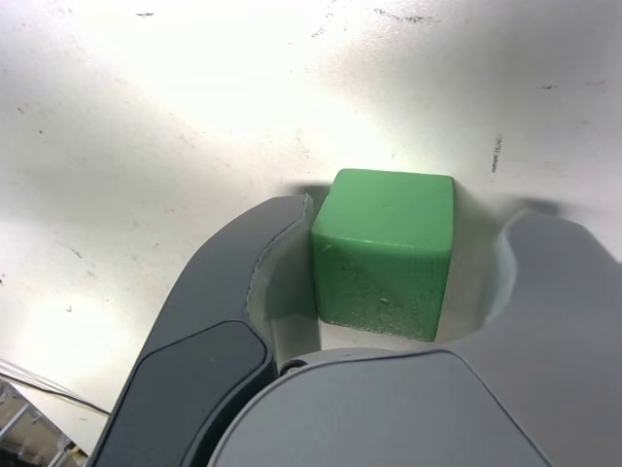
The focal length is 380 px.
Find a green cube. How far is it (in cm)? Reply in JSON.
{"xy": [387, 251], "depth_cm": 10.4}
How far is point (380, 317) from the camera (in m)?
0.119
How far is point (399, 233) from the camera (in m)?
0.106
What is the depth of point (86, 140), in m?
0.167
